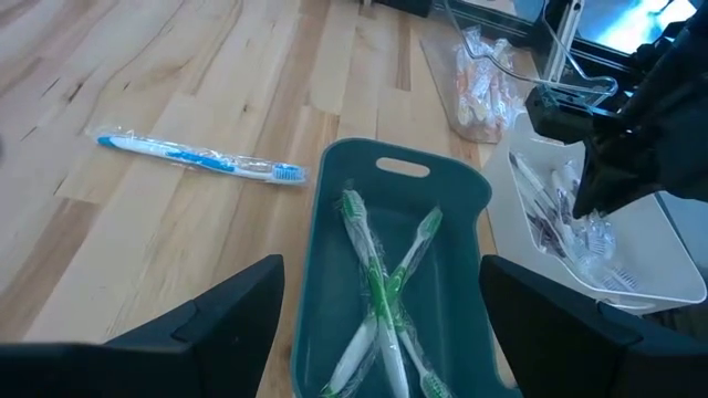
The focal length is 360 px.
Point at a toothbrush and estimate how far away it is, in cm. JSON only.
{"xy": [279, 173], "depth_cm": 33.3}
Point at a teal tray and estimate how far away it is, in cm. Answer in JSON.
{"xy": [444, 303], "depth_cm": 30.9}
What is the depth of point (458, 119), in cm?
46.4
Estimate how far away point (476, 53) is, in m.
0.54
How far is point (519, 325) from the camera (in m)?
0.09
